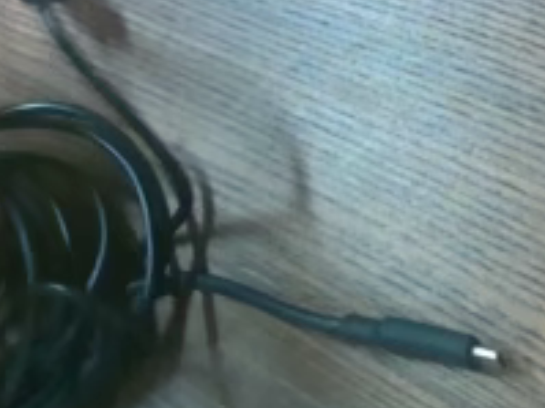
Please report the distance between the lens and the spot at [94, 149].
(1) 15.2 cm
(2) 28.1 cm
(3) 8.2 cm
(2) 28.1 cm
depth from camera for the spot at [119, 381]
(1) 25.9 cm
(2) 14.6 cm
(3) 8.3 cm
(1) 25.9 cm
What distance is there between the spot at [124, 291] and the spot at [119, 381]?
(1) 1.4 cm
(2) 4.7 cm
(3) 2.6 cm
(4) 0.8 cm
(3) 2.6 cm
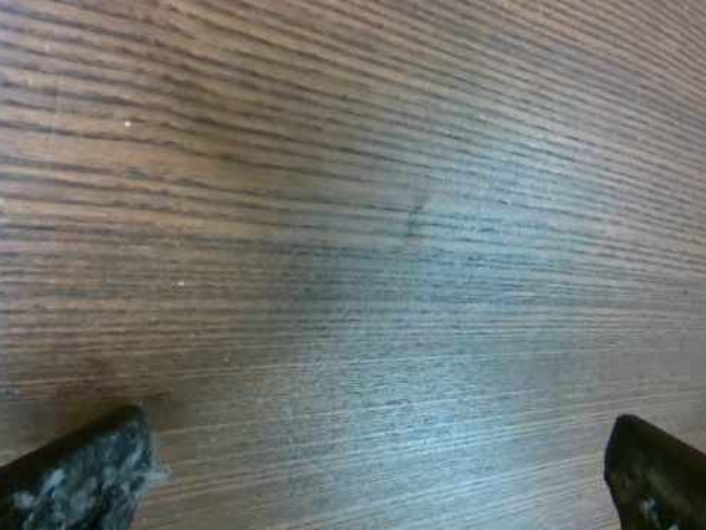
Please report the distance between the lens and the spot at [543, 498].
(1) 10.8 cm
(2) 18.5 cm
(2) 18.5 cm
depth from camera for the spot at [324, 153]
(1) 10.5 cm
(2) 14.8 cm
(1) 10.5 cm
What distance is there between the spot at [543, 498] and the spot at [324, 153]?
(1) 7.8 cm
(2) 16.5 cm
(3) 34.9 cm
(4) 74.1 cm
(2) 16.5 cm
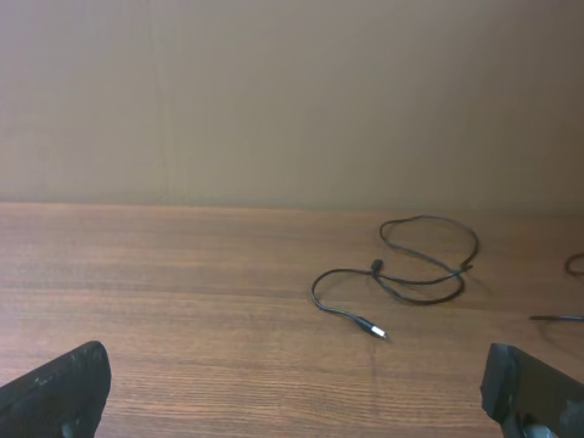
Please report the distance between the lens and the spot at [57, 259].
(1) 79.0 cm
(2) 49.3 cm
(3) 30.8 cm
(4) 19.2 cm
(2) 49.3 cm
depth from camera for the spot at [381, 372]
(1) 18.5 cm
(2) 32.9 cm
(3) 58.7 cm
(2) 32.9 cm
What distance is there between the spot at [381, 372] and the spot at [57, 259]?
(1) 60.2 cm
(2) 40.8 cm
(2) 40.8 cm
